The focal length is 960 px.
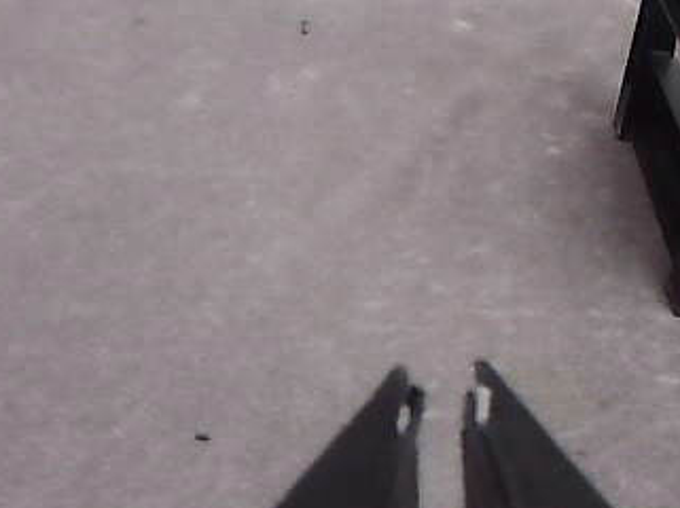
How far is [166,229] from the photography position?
0.334 m

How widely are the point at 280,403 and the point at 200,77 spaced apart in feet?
0.627

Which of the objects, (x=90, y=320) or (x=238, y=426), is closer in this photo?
(x=238, y=426)

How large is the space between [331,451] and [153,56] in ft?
1.164

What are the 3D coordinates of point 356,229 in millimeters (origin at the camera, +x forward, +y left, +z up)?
(336, -6, 8)

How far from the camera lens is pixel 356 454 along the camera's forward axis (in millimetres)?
103

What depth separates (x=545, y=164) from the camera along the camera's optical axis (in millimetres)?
372

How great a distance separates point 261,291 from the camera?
31.0cm

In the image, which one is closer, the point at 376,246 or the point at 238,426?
the point at 238,426

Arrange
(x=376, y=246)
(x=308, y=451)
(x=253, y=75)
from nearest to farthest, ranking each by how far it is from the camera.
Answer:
(x=308, y=451) < (x=376, y=246) < (x=253, y=75)

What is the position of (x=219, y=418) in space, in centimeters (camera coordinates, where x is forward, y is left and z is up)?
(27.0, 3.2, -4.4)

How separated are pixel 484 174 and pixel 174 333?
0.446 ft

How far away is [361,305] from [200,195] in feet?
0.267

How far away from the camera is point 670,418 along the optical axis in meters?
0.271

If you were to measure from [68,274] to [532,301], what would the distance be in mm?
147

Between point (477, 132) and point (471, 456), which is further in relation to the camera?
point (477, 132)

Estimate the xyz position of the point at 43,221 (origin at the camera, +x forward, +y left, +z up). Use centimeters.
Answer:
(33.6, 9.8, 1.2)

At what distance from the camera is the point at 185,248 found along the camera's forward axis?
0.326m

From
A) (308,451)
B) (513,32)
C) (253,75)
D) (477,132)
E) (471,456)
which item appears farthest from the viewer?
(513,32)

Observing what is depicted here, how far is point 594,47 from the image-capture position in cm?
45.5

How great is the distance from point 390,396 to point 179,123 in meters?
0.287

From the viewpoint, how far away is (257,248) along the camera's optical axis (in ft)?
1.071

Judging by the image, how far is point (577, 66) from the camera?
0.438 meters
